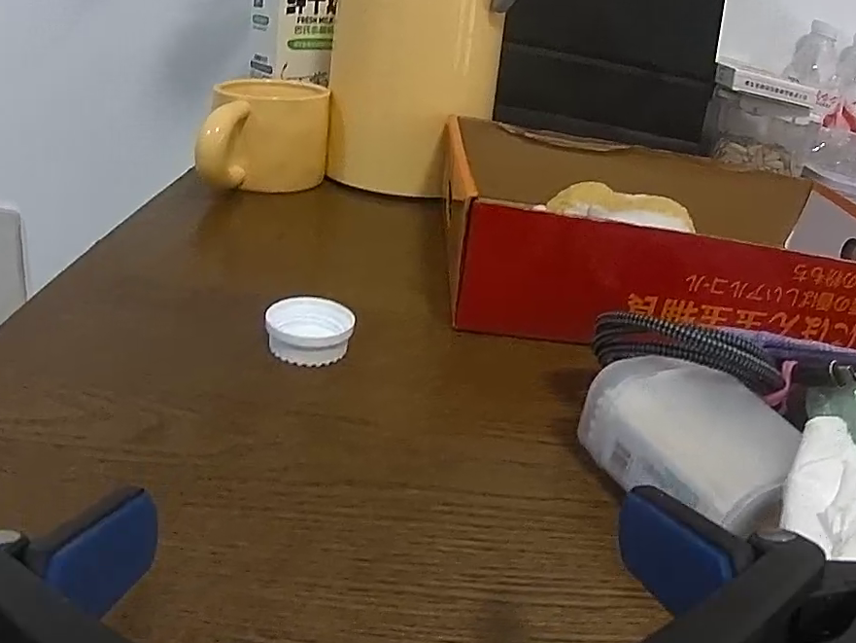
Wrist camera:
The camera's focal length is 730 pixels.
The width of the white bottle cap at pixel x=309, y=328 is 41 millimeters.
